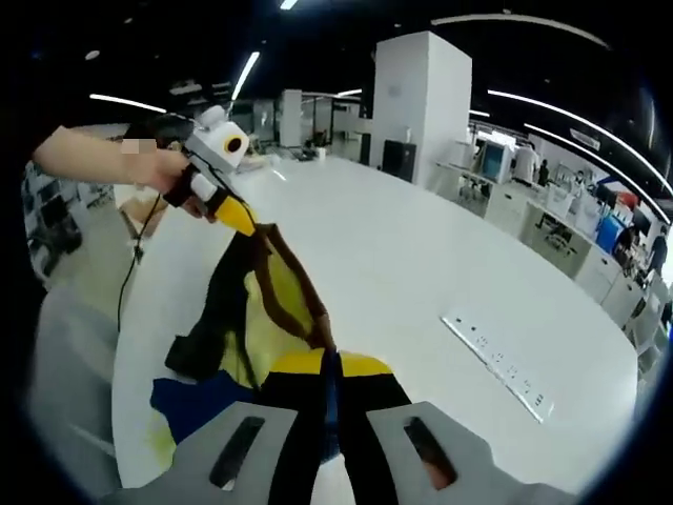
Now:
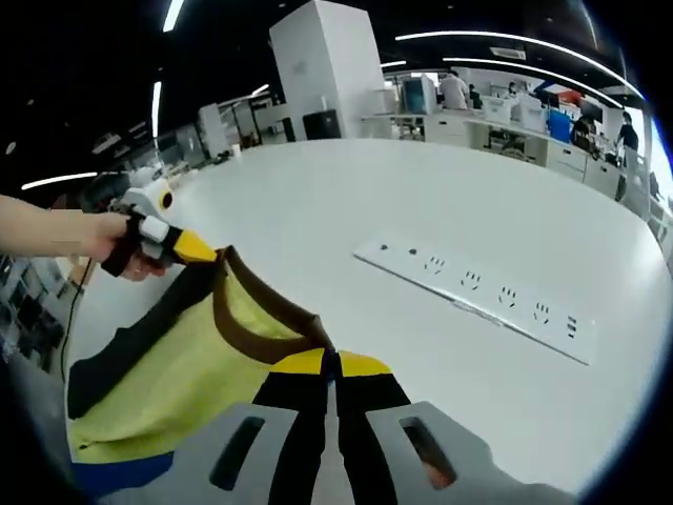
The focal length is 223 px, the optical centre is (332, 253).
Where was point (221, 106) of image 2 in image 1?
[304, 95]
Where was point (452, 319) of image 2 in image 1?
[483, 374]
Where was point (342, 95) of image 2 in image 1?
[427, 135]
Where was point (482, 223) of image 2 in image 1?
[514, 321]
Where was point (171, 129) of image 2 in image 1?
[251, 98]
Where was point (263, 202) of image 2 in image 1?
[368, 239]
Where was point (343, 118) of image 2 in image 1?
[420, 157]
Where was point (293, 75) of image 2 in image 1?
[388, 96]
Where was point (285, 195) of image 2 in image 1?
[387, 241]
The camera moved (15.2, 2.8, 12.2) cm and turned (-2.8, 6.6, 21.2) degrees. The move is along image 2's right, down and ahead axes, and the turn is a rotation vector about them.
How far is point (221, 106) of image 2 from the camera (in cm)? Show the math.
In image 1: (304, 95)
Lens distortion: too large to triangulate
Depth ~ 444.5 cm
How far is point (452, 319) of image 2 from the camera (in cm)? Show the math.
In image 1: (483, 374)
Lens distortion: too large to triangulate
Depth ~ 16.2 cm
